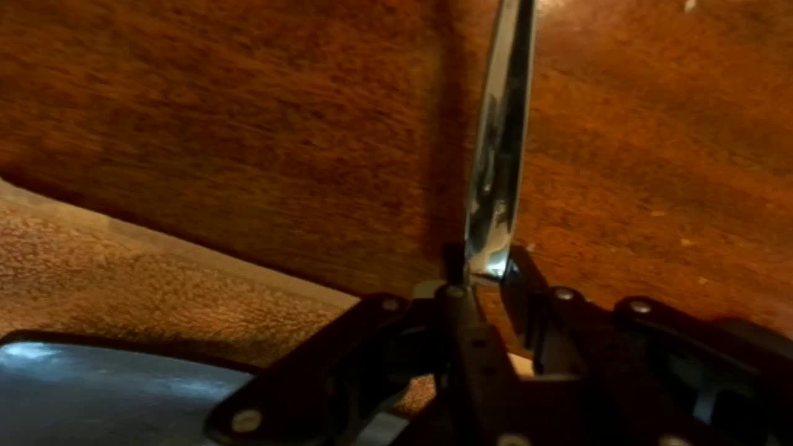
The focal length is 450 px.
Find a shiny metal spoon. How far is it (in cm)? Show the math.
Position in the image: (494, 184)
Opposite edges: (477, 138), (523, 144)
Span in the image = √((523 − 477)² + (144 − 138)²) = 46 px
True span ≈ 1.4 cm
Distance = focal length × true span / span in the image = 450 × 1.4 / 46 = 13.7 cm
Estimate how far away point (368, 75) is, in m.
0.15
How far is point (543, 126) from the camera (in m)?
0.17
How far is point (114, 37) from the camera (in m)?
0.13
